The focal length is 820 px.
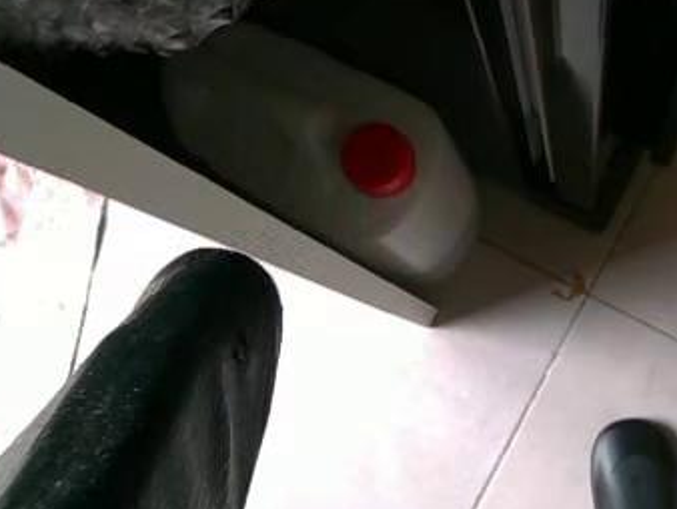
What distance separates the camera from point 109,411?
6.8cm

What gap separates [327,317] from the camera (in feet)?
2.368

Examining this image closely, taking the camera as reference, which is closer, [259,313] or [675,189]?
[259,313]

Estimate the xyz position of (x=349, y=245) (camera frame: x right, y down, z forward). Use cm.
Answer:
(0.7, -0.5, 49.0)

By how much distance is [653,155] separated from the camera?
0.612 m

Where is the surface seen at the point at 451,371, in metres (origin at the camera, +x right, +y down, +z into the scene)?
(0.094, 0.099, 0.681)

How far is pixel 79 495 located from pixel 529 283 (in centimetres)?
63.4

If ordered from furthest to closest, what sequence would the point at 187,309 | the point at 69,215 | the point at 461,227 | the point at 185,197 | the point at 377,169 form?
1. the point at 69,215
2. the point at 461,227
3. the point at 377,169
4. the point at 185,197
5. the point at 187,309

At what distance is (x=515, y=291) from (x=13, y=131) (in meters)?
0.530

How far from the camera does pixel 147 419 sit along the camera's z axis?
0.223ft

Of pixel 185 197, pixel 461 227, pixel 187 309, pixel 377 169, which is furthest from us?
pixel 461 227

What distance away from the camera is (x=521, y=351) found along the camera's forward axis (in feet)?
2.182

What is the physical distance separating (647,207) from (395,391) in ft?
0.855

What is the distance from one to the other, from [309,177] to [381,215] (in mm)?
47

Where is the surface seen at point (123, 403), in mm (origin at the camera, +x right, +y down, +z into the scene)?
(-17, 12, 69)

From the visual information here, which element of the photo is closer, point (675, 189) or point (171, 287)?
point (171, 287)

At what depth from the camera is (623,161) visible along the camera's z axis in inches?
25.38

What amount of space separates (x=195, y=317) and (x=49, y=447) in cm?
2.0

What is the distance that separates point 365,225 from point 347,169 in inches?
1.37

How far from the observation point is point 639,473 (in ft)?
1.940

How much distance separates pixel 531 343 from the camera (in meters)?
0.663

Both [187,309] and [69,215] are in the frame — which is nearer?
[187,309]

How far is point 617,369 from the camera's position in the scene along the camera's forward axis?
63.9 cm
